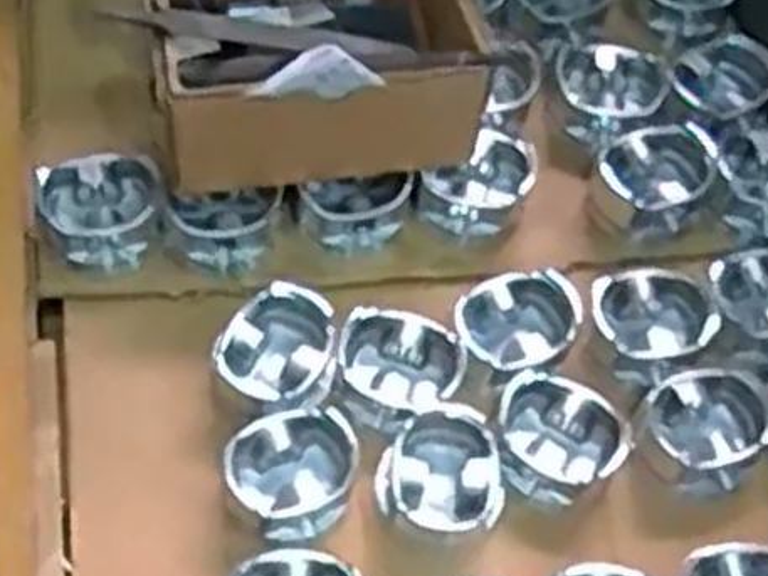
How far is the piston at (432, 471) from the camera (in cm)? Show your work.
Edge pixels: (446, 403), (446, 539)
True size: about 8.1 cm
Apparent size = 539 - 403 = 136 px
Focal length: about 1330 px
Depth = focal length * true size / apparent size = 1330 * 8.1 / 136 = 79.2 cm
